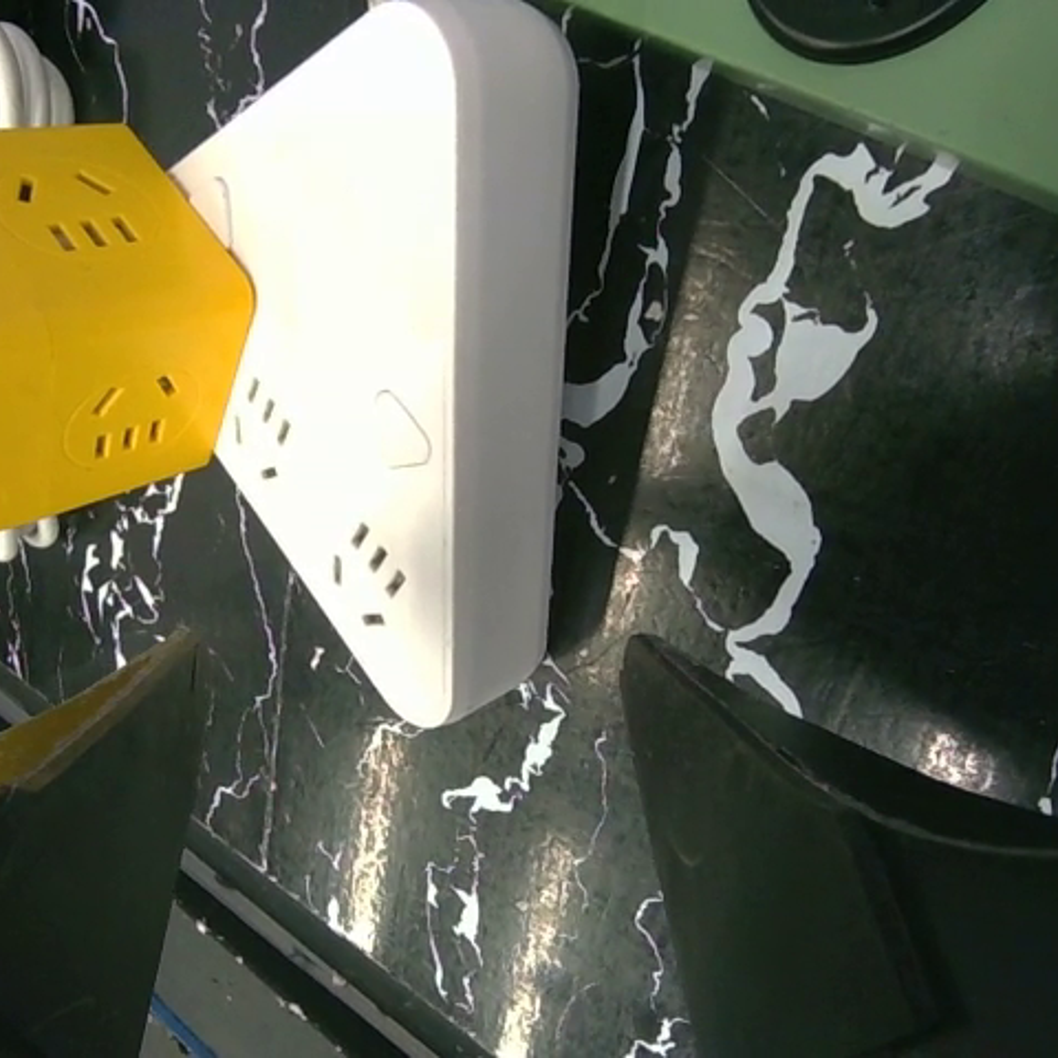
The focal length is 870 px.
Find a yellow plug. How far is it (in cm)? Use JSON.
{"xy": [51, 309], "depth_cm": 15.1}
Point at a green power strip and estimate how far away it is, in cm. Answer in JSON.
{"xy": [1017, 93], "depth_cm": 10.3}
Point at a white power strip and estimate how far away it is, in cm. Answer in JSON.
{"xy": [389, 197], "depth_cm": 14.1}
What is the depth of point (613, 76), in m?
0.161
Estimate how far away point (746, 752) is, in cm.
9.2
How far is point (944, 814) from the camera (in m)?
0.071
